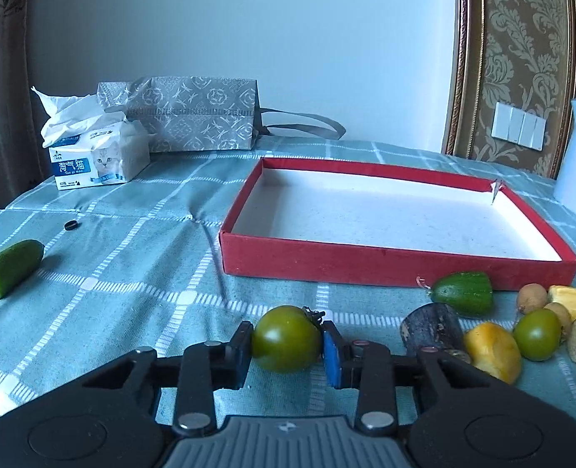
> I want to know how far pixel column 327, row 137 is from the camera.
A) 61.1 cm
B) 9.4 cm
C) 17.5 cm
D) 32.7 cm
A
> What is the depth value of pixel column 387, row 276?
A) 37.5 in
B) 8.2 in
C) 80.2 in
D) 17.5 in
B
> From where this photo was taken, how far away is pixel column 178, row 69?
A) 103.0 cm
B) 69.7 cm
B
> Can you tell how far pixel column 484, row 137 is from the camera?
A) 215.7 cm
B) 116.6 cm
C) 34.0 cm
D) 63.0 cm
D
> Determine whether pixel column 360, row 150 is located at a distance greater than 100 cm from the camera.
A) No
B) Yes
A
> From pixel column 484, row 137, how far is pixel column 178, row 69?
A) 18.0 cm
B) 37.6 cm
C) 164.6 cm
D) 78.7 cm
D
